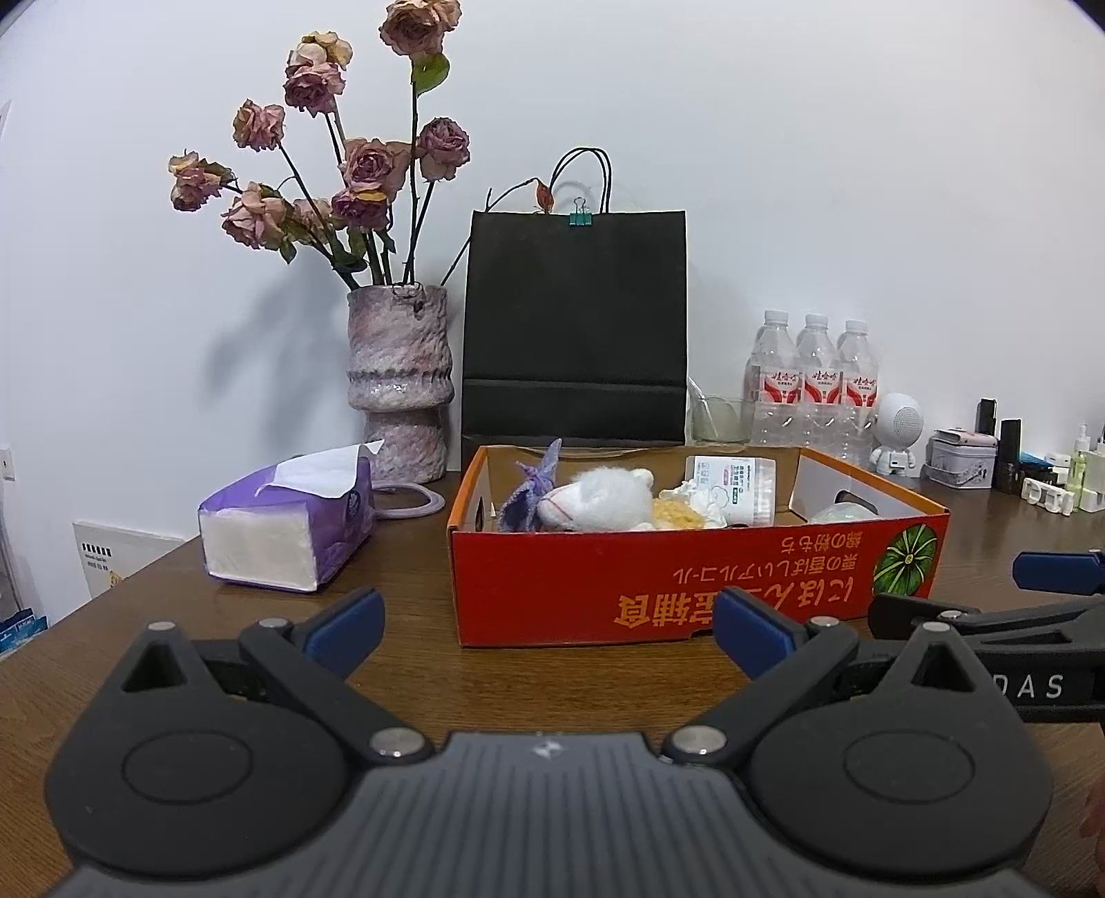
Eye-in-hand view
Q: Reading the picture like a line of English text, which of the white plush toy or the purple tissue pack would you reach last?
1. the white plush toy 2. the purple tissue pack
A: 1
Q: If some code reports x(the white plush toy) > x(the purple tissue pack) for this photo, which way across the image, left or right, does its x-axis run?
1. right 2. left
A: 1
